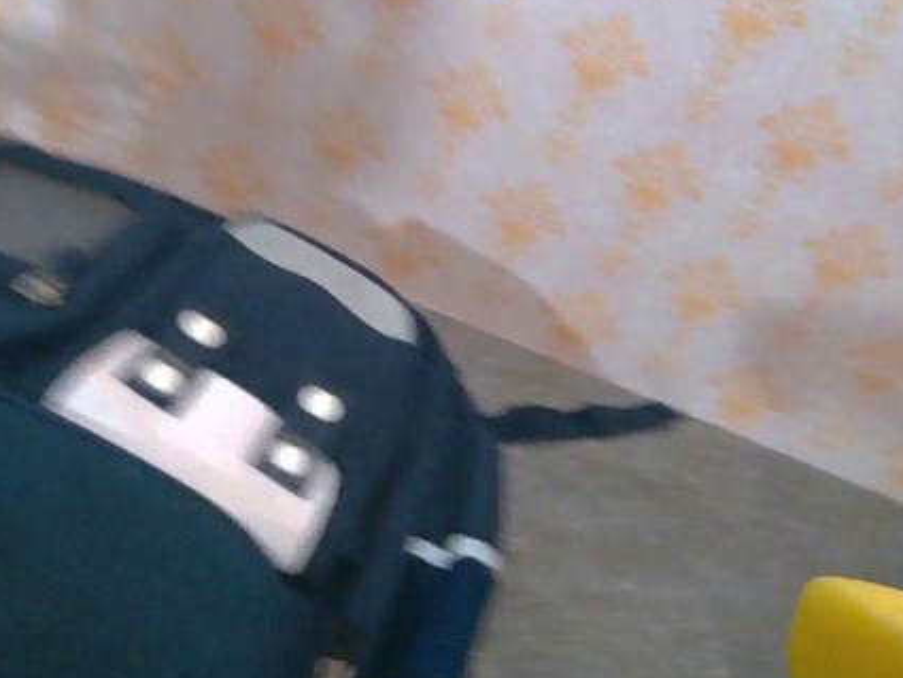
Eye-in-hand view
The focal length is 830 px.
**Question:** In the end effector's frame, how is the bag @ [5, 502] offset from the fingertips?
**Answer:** Left 120 millimeters, down 103 millimeters, forward 145 millimeters

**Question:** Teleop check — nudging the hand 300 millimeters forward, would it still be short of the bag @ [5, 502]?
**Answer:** No

